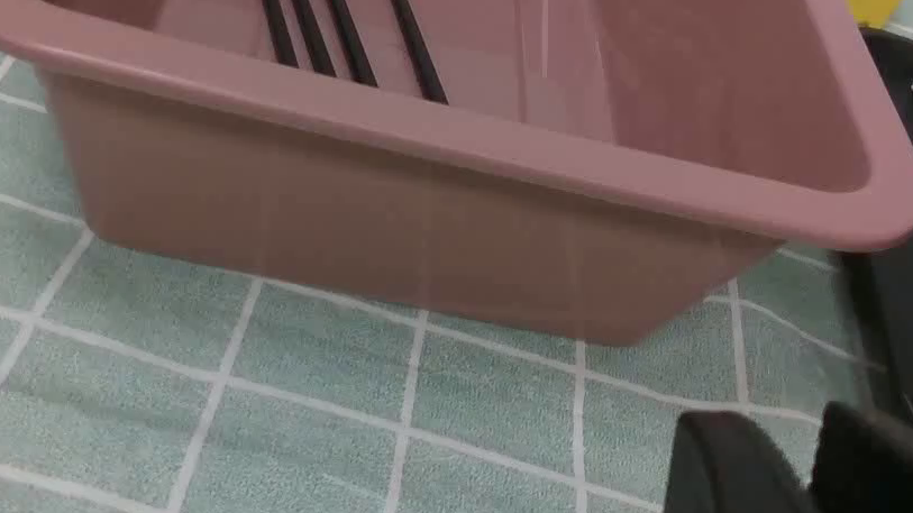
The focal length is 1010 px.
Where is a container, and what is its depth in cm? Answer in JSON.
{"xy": [386, 120], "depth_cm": 19.8}
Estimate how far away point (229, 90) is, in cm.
19.2
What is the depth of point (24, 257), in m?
0.26
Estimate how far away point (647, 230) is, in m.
0.23
